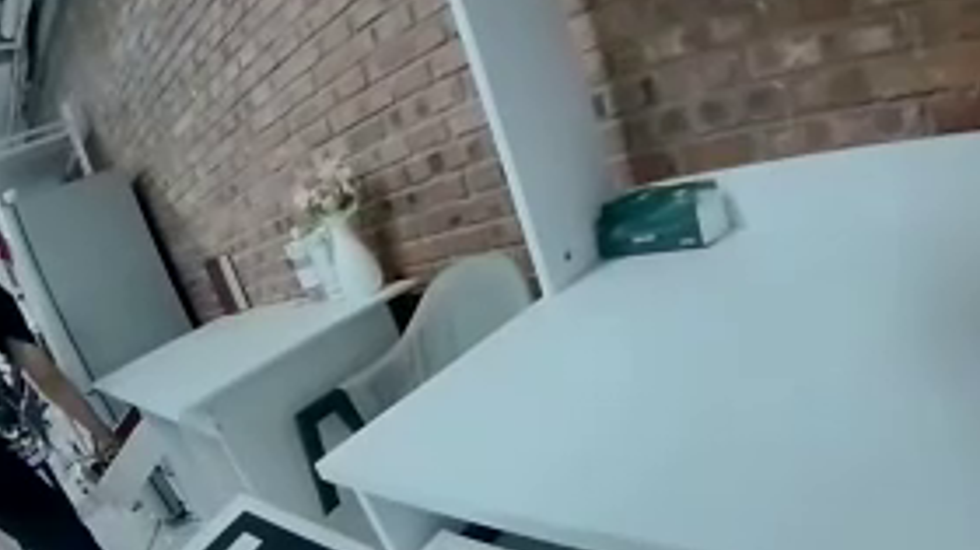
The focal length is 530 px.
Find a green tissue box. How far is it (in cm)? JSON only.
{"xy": [680, 215], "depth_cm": 65.7}
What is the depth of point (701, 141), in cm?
76.7
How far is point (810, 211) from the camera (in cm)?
64.1
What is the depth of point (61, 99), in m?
2.25
